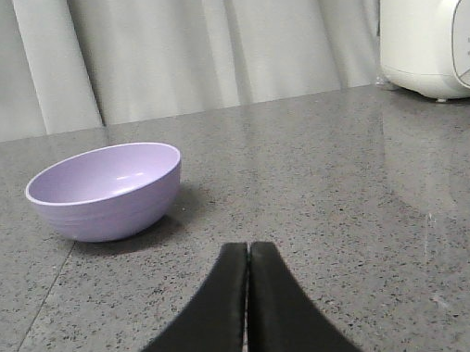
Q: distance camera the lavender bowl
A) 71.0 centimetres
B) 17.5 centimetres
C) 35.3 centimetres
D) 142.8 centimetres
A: C) 35.3 centimetres
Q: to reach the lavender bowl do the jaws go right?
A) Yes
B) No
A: B) No
